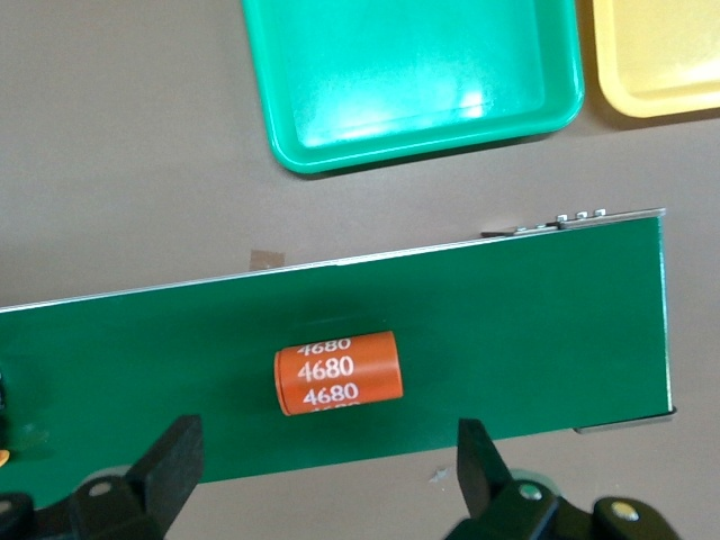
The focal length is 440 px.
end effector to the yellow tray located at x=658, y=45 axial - 0.220 m
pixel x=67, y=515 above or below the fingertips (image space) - below
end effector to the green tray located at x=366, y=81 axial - 0.219 m
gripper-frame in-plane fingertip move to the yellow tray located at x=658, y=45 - 0.259 m right, 0.224 m up
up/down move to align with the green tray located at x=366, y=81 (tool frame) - 0.193 m up
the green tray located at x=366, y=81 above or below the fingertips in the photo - above
